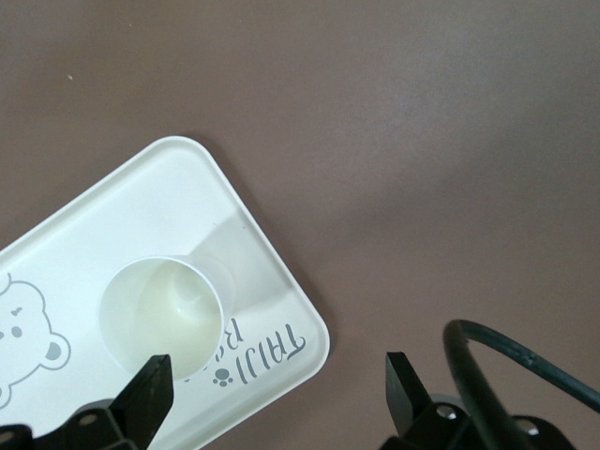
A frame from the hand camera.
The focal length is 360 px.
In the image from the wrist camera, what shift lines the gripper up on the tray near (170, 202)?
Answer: left: 0.095 m, up: 0.064 m
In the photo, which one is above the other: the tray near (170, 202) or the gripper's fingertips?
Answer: the tray near (170, 202)
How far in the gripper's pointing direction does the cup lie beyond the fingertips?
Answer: 0.122 m
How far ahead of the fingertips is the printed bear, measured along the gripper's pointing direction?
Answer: 0.137 m
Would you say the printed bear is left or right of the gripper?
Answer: left
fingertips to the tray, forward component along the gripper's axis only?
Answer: 0.139 m
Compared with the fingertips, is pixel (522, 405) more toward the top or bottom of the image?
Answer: bottom
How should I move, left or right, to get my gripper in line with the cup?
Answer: left
